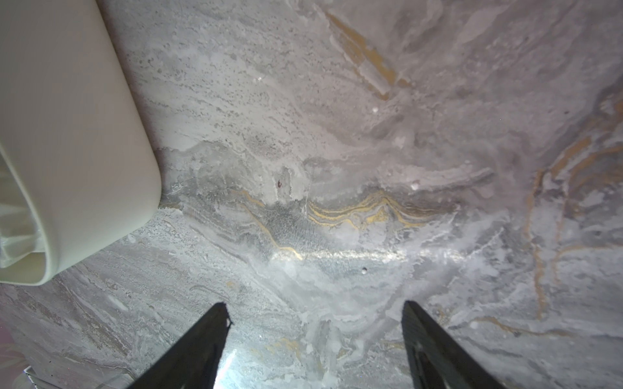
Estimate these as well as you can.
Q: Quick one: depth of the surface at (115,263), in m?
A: 0.248 m
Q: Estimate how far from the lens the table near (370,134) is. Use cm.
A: 12.2 cm
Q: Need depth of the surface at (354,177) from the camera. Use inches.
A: 5.2 in
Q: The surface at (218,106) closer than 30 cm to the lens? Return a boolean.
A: true
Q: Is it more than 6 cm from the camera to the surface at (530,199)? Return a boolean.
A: true
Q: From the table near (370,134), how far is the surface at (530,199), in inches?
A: 3.3 in
